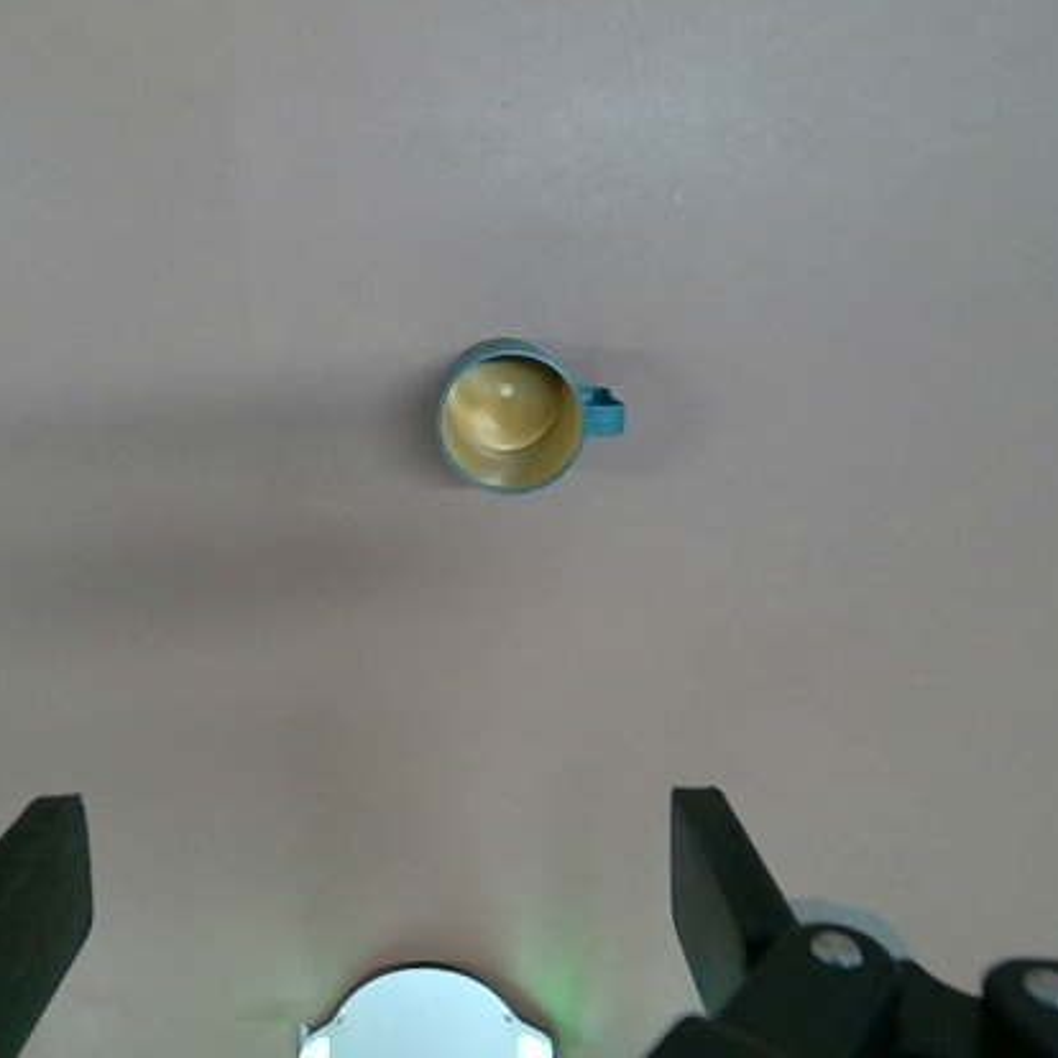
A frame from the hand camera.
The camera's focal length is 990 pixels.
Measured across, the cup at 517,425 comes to 10 cm.
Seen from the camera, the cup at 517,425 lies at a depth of 64 cm.
